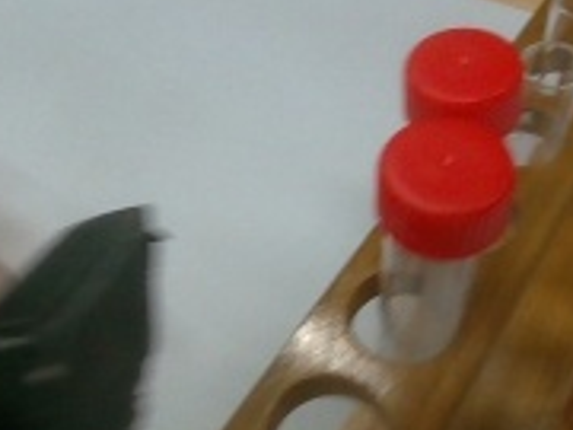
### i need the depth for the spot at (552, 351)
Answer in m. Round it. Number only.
0.20

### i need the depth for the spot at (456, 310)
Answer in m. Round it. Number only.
0.12

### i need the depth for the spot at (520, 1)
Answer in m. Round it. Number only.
0.39

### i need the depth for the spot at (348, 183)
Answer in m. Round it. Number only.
0.28

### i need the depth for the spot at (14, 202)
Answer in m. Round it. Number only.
0.30

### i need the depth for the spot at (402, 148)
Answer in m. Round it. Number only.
0.10

